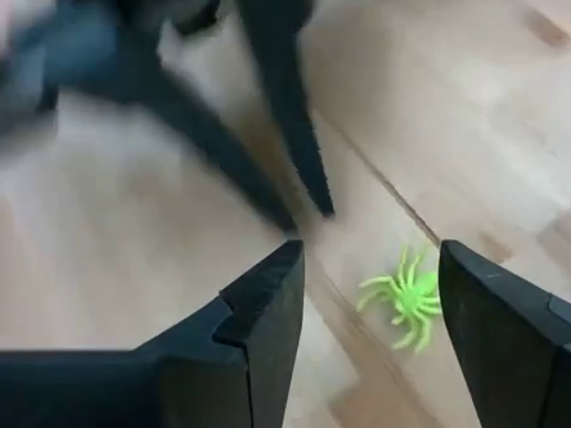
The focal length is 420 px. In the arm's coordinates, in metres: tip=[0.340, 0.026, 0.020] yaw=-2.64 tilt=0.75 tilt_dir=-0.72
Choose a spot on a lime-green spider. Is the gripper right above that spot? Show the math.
Lime-green spider: pixel (408, 288)
Where the gripper would land: (402, 281)
Gap right in the image ≈ 0.002 m
Gap up in the image ≈ -0.003 m
Image right, in the arm's axes = (cos(yaw), sin(yaw)) = (cos(-2.64), sin(-2.64)) = (-0.877, -0.481)
Image up, in the arm's axes = (-sin(yaw), cos(yaw)) = (0.481, -0.877)
Move = gap right · image right + gap up · image up = 0.002 · (-0.877, -0.481) + (-0.003) · (0.481, -0.877) = (-0.003, 0.002) m
Target = tip + move = (0.340, 0.026) + (-0.003, 0.002) = (0.337, 0.028) m
Length of the move = √((-0.003)² + 0.002²) = 0.004 m
Lined up (within 0.02 m)? 0.004 < 0.02, so yes
